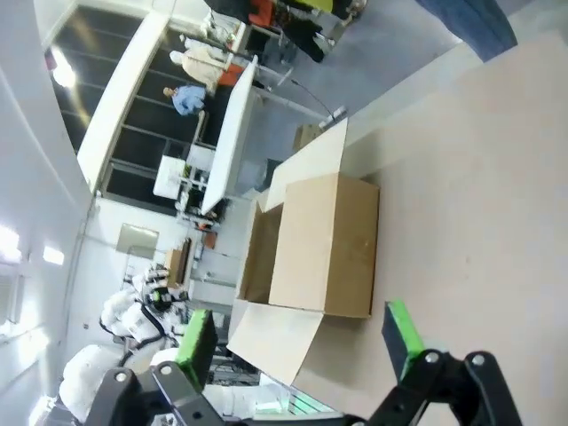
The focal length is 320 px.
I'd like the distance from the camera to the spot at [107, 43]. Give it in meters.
5.00m
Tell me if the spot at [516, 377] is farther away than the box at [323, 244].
no
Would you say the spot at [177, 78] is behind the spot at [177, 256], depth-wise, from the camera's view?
yes
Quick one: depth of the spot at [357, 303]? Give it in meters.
0.52m
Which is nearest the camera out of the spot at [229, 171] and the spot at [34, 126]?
the spot at [229, 171]
